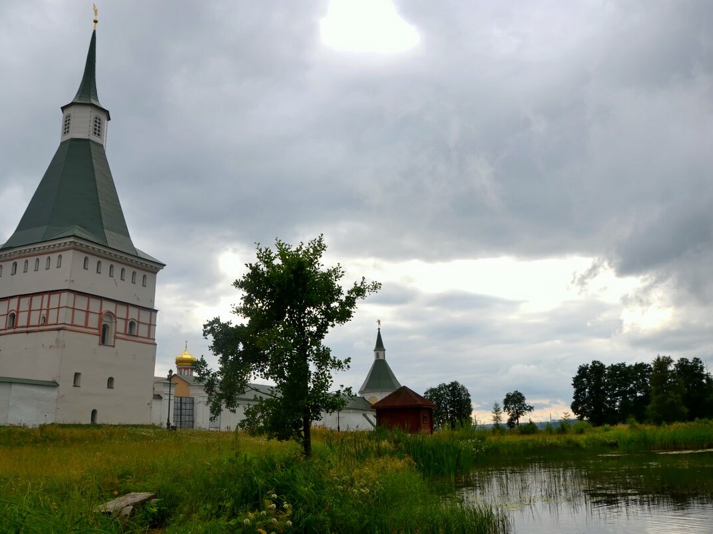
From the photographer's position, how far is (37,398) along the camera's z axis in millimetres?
38007

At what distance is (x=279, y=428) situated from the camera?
13.8 meters

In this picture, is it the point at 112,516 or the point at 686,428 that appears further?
the point at 686,428

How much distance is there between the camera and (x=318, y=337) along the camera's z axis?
14.8 meters

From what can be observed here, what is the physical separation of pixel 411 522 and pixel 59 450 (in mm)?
14191

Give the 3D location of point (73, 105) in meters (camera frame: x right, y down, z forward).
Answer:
(-23.79, -13.63, 50.42)

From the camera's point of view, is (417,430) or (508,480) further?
(417,430)

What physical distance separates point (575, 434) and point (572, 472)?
1878 cm

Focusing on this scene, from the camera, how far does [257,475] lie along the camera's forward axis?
1031 cm

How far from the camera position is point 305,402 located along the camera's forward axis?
13.6 m

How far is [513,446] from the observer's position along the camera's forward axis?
2982 cm

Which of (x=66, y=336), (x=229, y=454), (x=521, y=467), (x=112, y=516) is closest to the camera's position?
(x=112, y=516)

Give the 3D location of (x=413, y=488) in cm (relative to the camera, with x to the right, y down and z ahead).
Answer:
(122, 468, 1252)

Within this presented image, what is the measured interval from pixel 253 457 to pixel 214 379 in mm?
3614

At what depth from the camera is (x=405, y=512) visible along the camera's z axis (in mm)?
10352

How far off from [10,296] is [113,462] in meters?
36.5

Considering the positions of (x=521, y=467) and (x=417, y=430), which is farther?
(x=417, y=430)

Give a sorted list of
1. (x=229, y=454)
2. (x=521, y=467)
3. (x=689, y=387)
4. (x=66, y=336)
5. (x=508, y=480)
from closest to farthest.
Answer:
(x=229, y=454) → (x=508, y=480) → (x=521, y=467) → (x=66, y=336) → (x=689, y=387)

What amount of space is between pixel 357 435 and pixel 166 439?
9.34 meters

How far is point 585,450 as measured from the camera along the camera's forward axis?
31.4m

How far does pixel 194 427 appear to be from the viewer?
55885mm

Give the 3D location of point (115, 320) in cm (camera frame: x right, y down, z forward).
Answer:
(-1803, 399, 4484)

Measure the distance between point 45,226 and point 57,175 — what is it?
501cm
